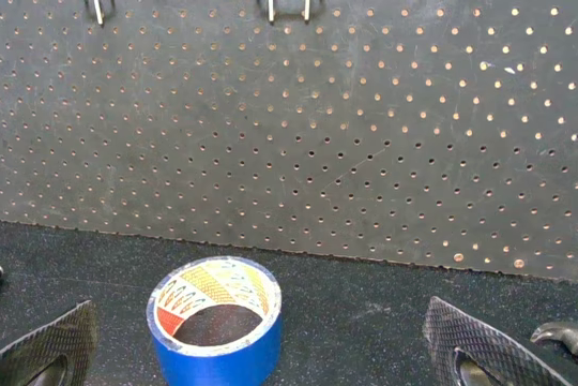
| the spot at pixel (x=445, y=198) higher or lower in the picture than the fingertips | higher |
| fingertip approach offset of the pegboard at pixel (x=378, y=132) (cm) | 21 |
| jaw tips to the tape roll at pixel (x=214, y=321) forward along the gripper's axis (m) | 0.13 |
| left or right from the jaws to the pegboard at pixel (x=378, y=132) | right |
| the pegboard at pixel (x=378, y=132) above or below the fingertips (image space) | above |
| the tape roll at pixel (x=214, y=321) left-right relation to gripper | left |
